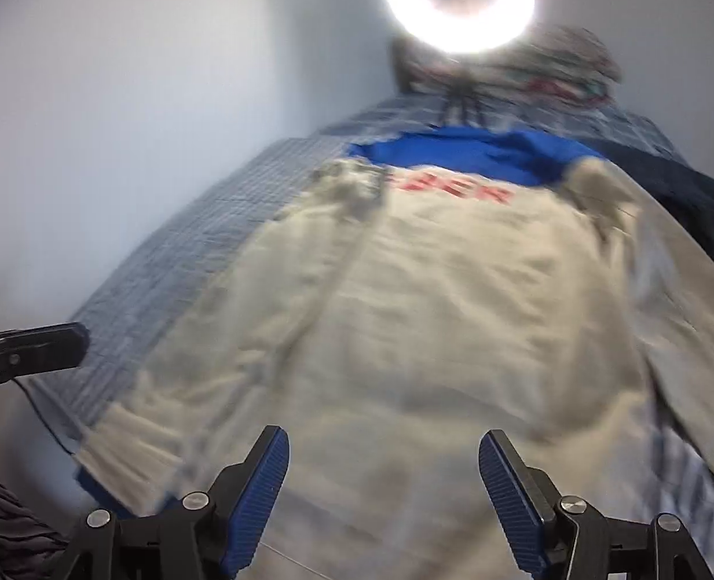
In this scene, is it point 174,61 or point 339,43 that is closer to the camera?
point 174,61

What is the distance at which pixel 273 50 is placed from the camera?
632mm

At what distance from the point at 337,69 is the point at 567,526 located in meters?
1.035

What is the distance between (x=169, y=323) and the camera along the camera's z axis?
0.405 meters

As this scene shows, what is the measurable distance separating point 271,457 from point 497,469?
6.5cm

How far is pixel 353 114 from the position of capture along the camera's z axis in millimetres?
972

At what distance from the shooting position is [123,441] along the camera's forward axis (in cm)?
28.1

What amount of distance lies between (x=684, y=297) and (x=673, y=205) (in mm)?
222

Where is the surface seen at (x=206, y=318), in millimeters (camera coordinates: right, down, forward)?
(-178, 30, 394)

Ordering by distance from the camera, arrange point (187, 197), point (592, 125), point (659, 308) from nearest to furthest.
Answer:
point (659, 308), point (187, 197), point (592, 125)

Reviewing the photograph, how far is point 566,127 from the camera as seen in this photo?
765mm

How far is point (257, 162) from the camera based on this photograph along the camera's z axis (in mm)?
704

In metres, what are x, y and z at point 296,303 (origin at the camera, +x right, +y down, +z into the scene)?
(-0.064, 0.014, 0.373)

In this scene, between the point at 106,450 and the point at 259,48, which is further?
the point at 259,48

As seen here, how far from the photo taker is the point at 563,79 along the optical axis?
0.959 metres

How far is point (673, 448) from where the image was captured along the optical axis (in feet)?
0.560

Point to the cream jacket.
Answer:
[435,311]

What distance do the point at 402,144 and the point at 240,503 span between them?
70.4 centimetres
